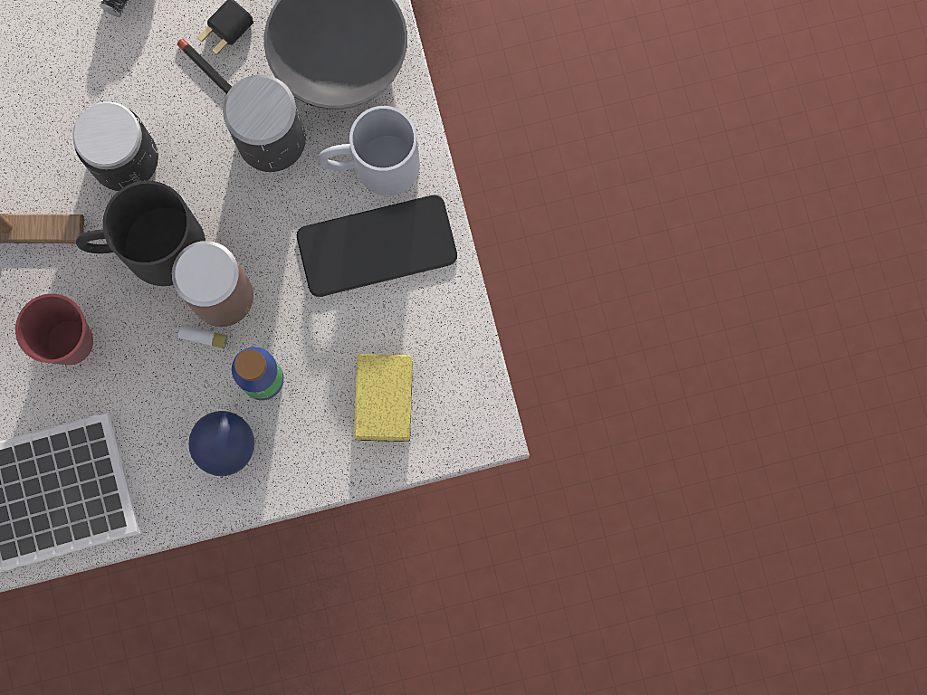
Q: What is the direct line distance between the pencil at pixel (204, 65) and the ball at pixel (221, 443) in metres? Round it.
A: Around 0.4 m
Q: How far is the ball at pixel (221, 443) from where the picture was taken in metres? Round it.
A: Around 1.7 m
Q: Of the two, pixel (149, 45) and pixel (377, 502), which is closest to the camera?
A: Pixel (149, 45)
